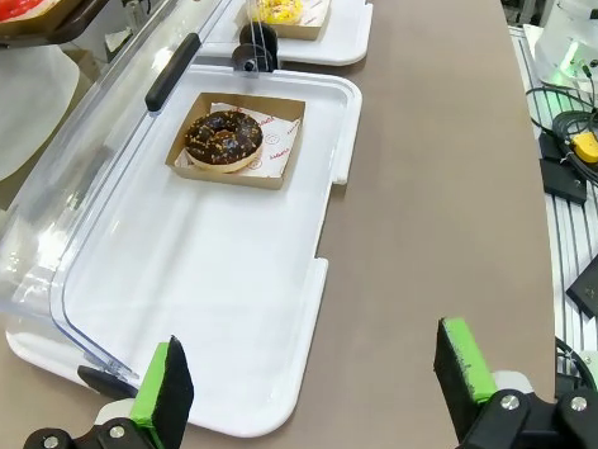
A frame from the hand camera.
1. What's the distance to point x=355, y=280 from the camera position?
45.8 cm
2. Camera distance of point x=547, y=273?
45.5 cm
3. Does point x=354, y=26 sit beyond the 40 cm mark from the camera? (Y/N)
Y
4. Compute the depth of point x=238, y=154 in camera coordinates.
51.1 cm
5. Camera distance of point x=265, y=264?
46.2 cm
6. Could you work out the distance between point x=238, y=154 and point x=355, y=280?
19.1 cm
7. How far back from the lens is point x=302, y=365?
38.8 cm
